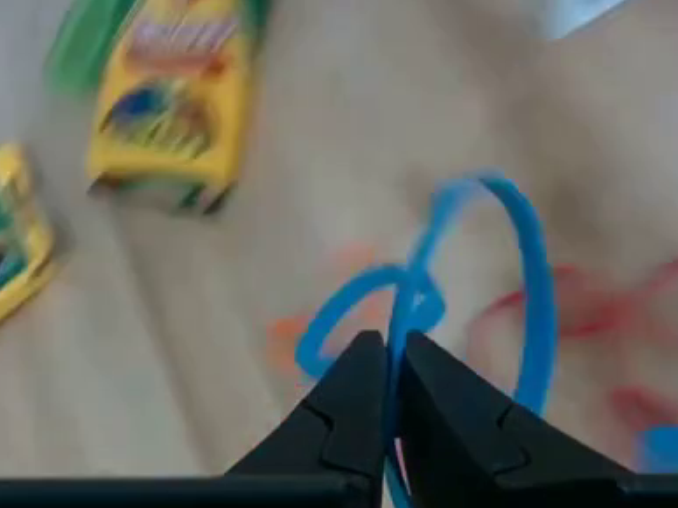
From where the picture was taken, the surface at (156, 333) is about 23.8 cm away.
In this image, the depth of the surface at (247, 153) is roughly 23.3 cm.
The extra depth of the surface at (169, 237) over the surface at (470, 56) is 3.9 cm.
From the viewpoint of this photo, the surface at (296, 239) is 21.9 cm away.
